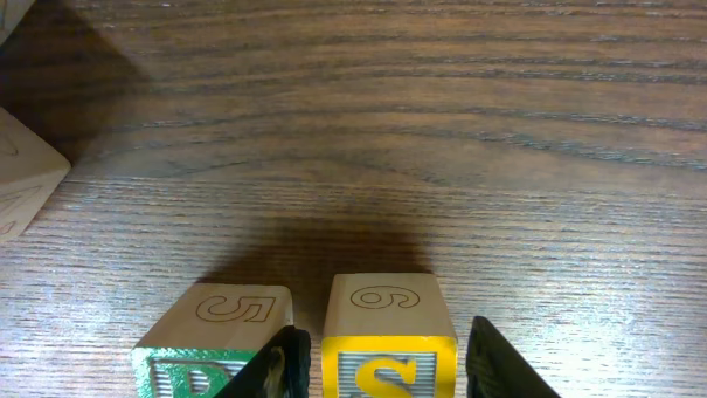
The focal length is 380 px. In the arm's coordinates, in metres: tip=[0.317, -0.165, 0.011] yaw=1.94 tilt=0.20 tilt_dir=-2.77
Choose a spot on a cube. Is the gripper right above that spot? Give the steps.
Cube: at (224, 320)
Where the gripper would land: (370, 346)
Offset right in the image: about -0.036 m
Offset up in the image: about 0.006 m
Image right, in the arm's axes = (cos(yaw), sin(yaw)) = (cos(1.94), sin(1.94)) = (-0.361, 0.933)
Image up, in the arm's axes = (-sin(yaw), cos(yaw)) = (-0.933, -0.361)
Move = offset right * image right + offset up * image up = -0.036 * (-0.361, 0.933) + 0.006 * (-0.933, -0.361) = (0.007, -0.036) m
Goal = tip + move = (0.317, -0.165) + (0.007, -0.036) = (0.324, -0.201) m
Length of the move = sqrt(0.007^2 + (-0.036)^2) = 0.037 m
Lined up (within 0.02 m)? 0.037 >= 0.02, so no
